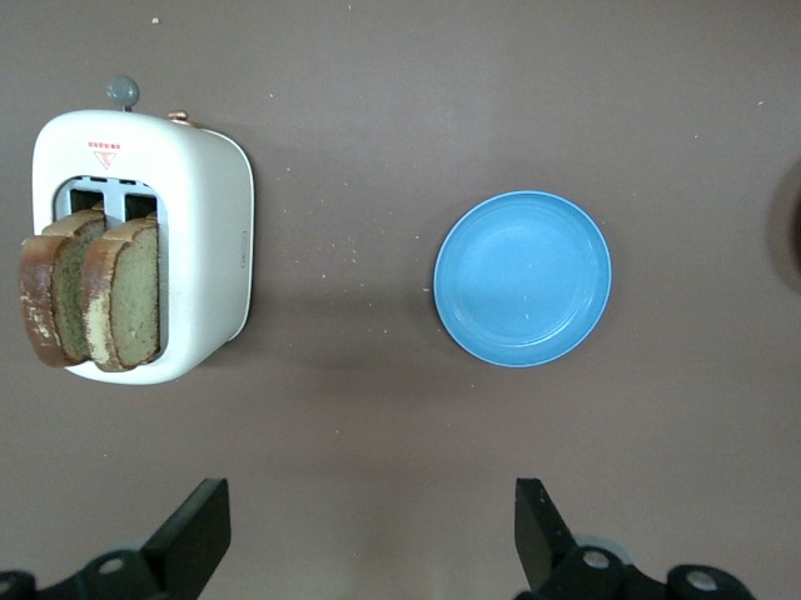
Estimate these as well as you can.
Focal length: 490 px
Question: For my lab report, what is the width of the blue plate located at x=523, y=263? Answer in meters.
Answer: 0.198m

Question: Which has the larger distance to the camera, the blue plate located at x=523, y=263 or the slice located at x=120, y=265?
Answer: the blue plate

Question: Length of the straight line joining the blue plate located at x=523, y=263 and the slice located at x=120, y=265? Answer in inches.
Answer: 15.6in

